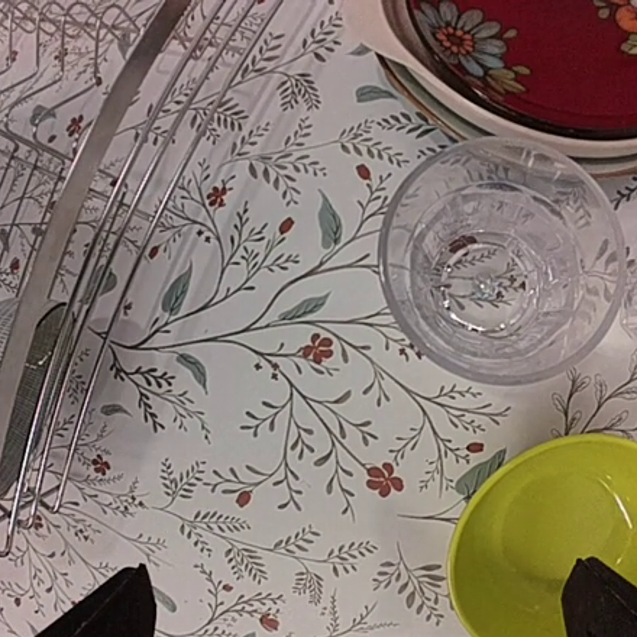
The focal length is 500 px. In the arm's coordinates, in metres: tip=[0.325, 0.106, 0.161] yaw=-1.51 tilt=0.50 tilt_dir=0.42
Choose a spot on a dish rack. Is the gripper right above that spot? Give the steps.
Dish rack: at (20, 203)
Going straight down, the gripper lands at: (414, 455)
Offset right in the image ~ -0.279 m
Offset up in the image ~ 0.169 m
Image right, in the arm's axes = (cos(yaw), sin(yaw)) = (cos(-1.51), sin(-1.51)) = (0.061, -0.998)
Image up, in the arm's axes = (-sin(yaw), cos(yaw)) = (0.998, 0.061)
Move = offset right * image right + offset up * image up = -0.279 * (0.061, -0.998) + 0.169 * (0.998, 0.061) = (0.152, 0.289) m
Target = tip + move = (0.325, 0.106) + (0.152, 0.289) = (0.477, 0.395) m
Length of the move = sqrt(0.152**2 + 0.289**2) = 0.327 m
Lined up (within 0.02 m)? 0.327 >= 0.02, so no
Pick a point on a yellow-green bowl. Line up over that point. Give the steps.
Yellow-green bowl: at (587, 495)
Going straight down, the gripper lands at: (414, 455)
Offset right in the image ~ 0.088 m
Offset up in the image ~ -0.021 m
Image right, in the arm's axes = (cos(yaw), sin(yaw)) = (cos(-1.51), sin(-1.51)) = (0.061, -0.998)
Image up, in the arm's axes = (-sin(yaw), cos(yaw)) = (0.998, 0.061)
Move = offset right * image right + offset up * image up = 0.088 * (0.061, -0.998) + (-0.021) * (0.998, 0.061) = (-0.016, -0.089) m
Target = tip + move = (0.325, 0.106) + (-0.016, -0.089) = (0.309, 0.017) m
Length of the move = sqrt((-0.016)**2 + (-0.089)**2) = 0.090 m
Lined up already (within 0.02 m)? 0.090 >= 0.02, so no
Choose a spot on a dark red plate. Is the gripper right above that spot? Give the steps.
Dark red plate: at (574, 68)
Going straight down, the gripper lands at: (414, 455)
Offset right in the image ~ 0.086 m
Offset up in the image ~ 0.181 m
Image right, in the arm's axes = (cos(yaw), sin(yaw)) = (cos(-1.51), sin(-1.51)) = (0.061, -0.998)
Image up, in the arm's axes = (-sin(yaw), cos(yaw)) = (0.998, 0.061)
Move = offset right * image right + offset up * image up = 0.086 * (0.061, -0.998) + 0.181 * (0.998, 0.061) = (0.186, -0.075) m
Target = tip + move = (0.325, 0.106) + (0.186, -0.075) = (0.511, 0.031) m
Length of the move = sqrt(0.186**2 + (-0.075)**2) = 0.201 m
Lined up (within 0.02 m)? 0.201 >= 0.02, so no
